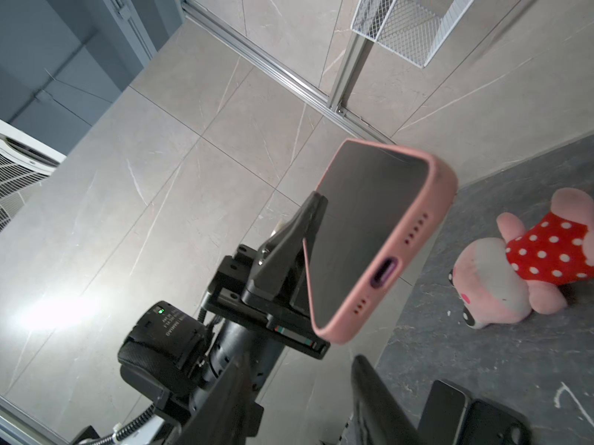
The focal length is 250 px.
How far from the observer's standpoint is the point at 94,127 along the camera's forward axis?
67.6 cm

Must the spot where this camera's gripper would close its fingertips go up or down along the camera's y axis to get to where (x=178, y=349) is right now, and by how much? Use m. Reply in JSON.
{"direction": "down", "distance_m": 0.049}

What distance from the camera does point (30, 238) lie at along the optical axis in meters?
0.612

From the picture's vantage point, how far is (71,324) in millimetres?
585

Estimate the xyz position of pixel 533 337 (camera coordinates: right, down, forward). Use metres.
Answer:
(0.300, 0.136, 0.309)

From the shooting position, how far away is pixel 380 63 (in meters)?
0.552

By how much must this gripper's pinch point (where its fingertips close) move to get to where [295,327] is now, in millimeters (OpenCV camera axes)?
(-3, 18, 81)

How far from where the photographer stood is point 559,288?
31.2 cm

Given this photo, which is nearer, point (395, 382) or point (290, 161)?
point (395, 382)

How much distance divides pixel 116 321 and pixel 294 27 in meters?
0.784

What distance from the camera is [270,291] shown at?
0.172 meters

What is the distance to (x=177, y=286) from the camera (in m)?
0.621

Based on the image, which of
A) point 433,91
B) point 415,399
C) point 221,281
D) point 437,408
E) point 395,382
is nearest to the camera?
point 221,281

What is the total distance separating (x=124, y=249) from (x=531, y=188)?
2.893 ft

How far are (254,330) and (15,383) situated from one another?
744mm

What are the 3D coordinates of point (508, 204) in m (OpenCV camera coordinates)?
(0.411, -0.032, 0.476)

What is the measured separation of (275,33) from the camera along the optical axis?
662 millimetres

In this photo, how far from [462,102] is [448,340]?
0.440 meters

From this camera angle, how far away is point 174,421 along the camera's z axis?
209mm

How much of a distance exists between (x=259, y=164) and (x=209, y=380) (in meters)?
0.570

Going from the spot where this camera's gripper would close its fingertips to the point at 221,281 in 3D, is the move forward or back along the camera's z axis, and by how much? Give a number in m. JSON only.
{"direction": "forward", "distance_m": 0.098}

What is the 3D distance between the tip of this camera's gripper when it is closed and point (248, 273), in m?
0.117

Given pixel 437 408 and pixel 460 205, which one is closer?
pixel 437 408

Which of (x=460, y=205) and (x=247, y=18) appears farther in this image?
(x=247, y=18)

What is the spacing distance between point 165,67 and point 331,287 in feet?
2.824

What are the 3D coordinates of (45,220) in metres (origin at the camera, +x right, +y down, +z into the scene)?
(-0.615, -0.003, 0.622)

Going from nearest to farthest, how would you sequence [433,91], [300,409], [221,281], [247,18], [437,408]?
[221,281]
[437,408]
[433,91]
[300,409]
[247,18]
